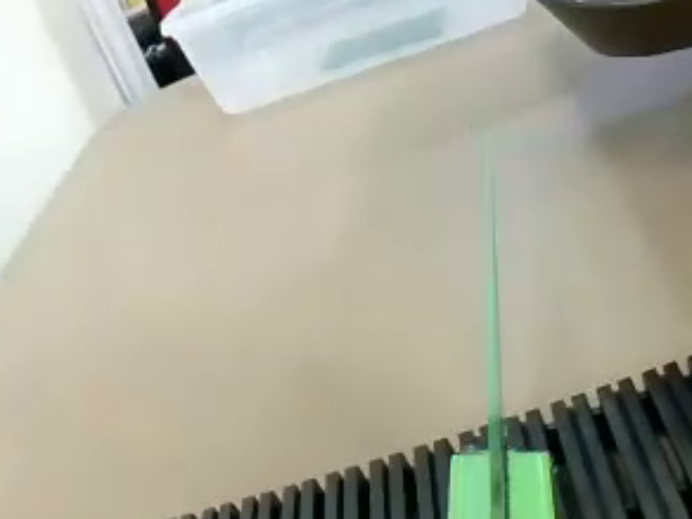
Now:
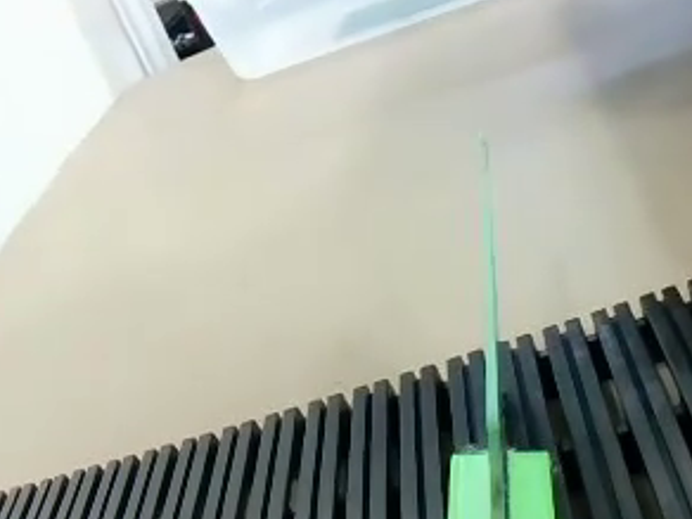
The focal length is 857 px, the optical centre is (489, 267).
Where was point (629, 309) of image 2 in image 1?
[632, 384]
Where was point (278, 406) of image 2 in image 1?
[295, 477]
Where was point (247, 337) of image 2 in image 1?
[254, 397]
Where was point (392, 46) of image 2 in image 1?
[377, 82]
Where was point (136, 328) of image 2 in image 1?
[139, 382]
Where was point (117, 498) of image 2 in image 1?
out of view
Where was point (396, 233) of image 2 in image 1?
[395, 291]
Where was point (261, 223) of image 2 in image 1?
[258, 274]
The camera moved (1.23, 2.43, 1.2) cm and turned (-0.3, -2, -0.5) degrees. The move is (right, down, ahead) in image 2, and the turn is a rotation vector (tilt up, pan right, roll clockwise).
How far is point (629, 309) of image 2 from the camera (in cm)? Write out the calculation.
Same point in image 1: (632, 384)
Lens distortion: small
Without the rotation = (632, 384) rotated by (0.3, 2, 0.5) degrees = (662, 382)
Disparity in y = 382 - 309 = 73 px
Pixels from centre = 382 - 267 = 115 px
Depth = (focal length * move down - pixels from centre * move ahead) / disparity = (857 * 2.43 - 115 * 1.2) / 73 = (2082.51 - 138) / 73 = 1944.51 / 73 = 26.6 cm
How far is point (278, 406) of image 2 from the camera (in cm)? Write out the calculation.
Same point in image 1: (295, 477)
Lens distortion: too large to triangulate
Depth by eye ≈ 29.8 cm
